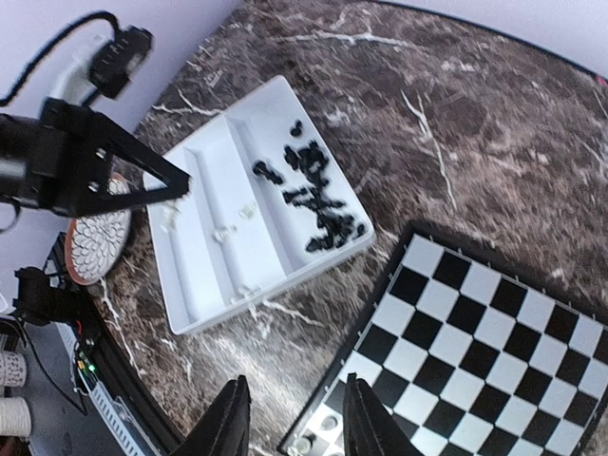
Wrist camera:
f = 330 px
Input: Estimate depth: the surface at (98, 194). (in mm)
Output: The surface at (98, 194) sits about 172 millimeters away.
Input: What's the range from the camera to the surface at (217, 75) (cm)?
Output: The camera is 53.9 centimeters from the surface at (217, 75).
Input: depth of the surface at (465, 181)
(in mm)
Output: 317 millimeters, roughly.
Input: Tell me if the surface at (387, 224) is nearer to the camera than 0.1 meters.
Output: No.
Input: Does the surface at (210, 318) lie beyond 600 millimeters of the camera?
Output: No.
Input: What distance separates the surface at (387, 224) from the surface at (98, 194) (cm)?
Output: Close to 27.5 centimeters.
